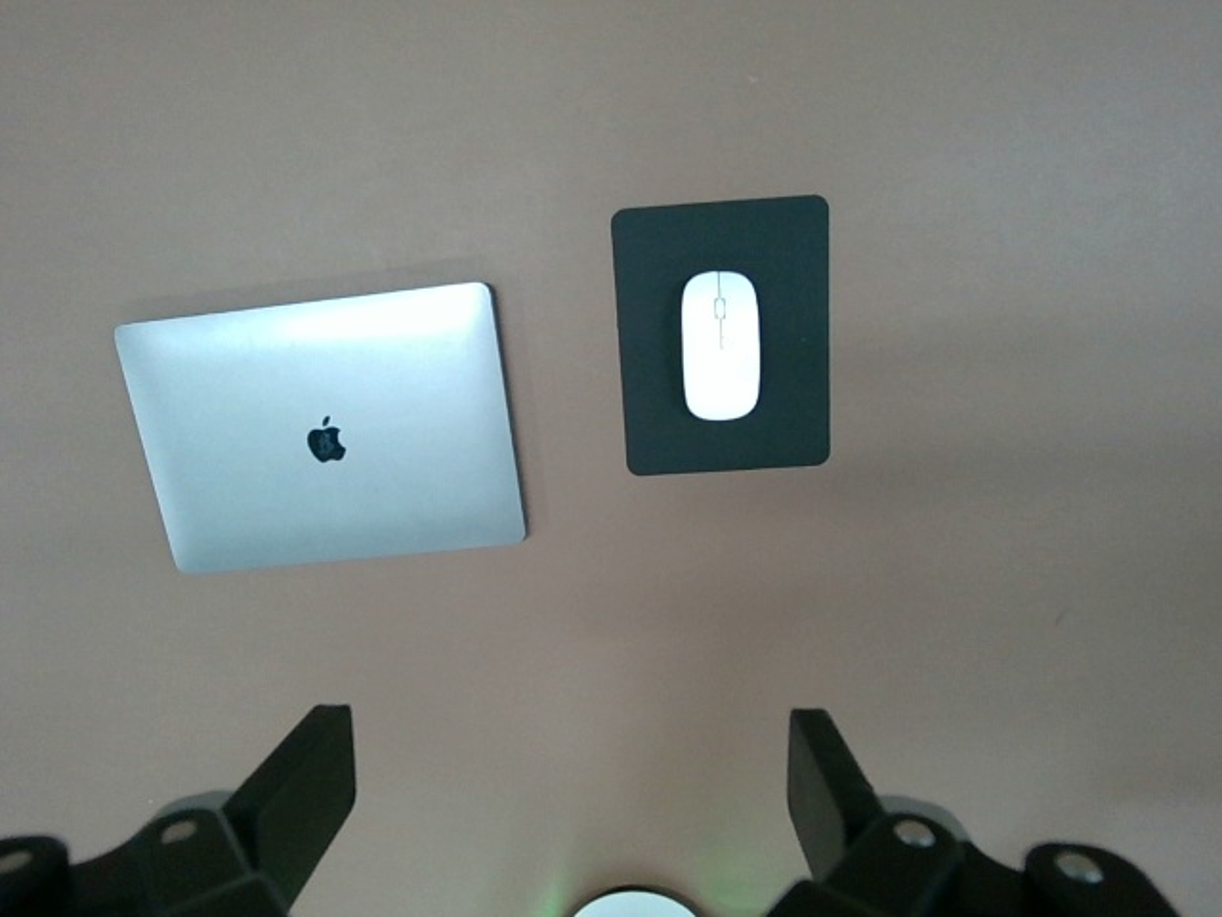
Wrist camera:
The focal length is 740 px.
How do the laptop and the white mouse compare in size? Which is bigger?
the laptop
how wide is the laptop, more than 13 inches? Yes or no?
no
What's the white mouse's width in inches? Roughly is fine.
approx. 2 inches
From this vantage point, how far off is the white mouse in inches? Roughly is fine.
approx. 22 inches
